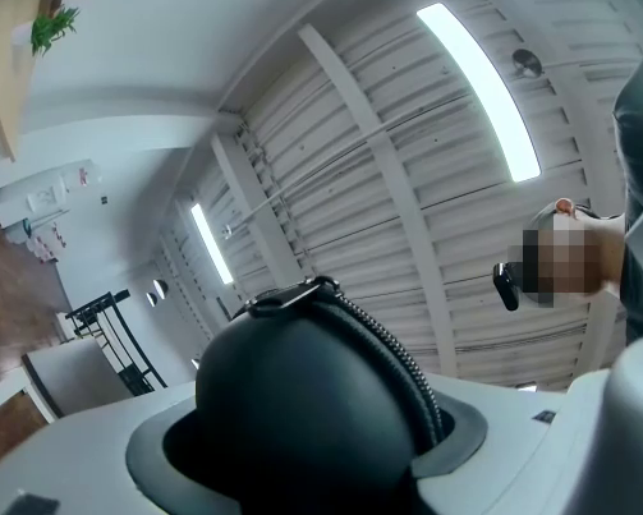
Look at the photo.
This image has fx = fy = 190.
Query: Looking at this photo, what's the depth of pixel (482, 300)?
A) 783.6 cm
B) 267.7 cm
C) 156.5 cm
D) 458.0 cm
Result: C
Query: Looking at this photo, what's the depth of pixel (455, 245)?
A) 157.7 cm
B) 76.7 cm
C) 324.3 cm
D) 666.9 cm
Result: A
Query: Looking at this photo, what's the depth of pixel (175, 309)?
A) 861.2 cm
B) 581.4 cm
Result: B
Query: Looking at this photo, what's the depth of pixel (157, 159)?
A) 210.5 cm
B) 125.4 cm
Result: A
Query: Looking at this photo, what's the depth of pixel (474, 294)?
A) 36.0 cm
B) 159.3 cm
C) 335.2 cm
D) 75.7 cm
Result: B
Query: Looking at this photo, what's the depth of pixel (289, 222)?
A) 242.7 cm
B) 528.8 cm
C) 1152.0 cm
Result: A
